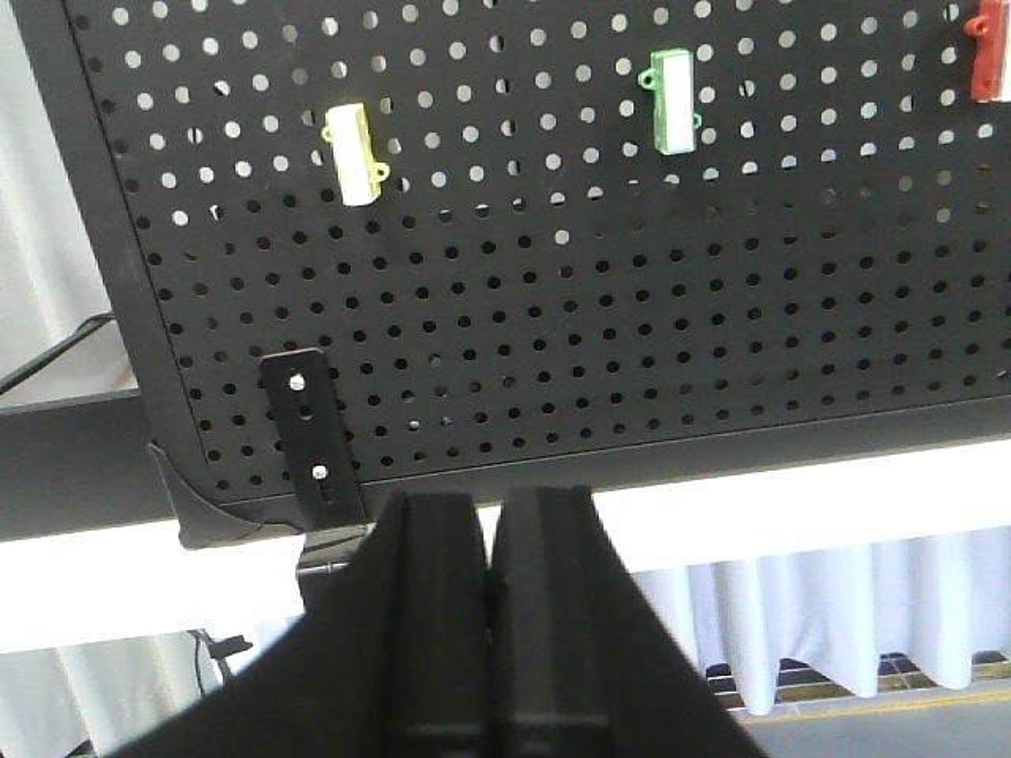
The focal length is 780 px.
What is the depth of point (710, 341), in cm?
35.1
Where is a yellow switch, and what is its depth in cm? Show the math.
Pixel: (356, 153)
Edges: (341, 106), (371, 202)
Apparent size = sqrt((371 - 341)^2 + (202 - 106)^2) = 101 px
Physical size: about 3.9 cm
Distance from the camera = focal length * physical size / apparent size = 780 * 3.9 / 101 = 30.1 cm
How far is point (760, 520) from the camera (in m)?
0.361
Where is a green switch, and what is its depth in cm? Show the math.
Pixel: (675, 97)
Edges: (663, 52), (676, 153)
Apparent size = sqrt((676 - 663)^2 + (153 - 52)^2) = 102 px
Physical size: about 3.8 cm
Distance from the camera = focal length * physical size / apparent size = 780 * 3.8 / 102 = 29.1 cm
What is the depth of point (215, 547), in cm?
38.9
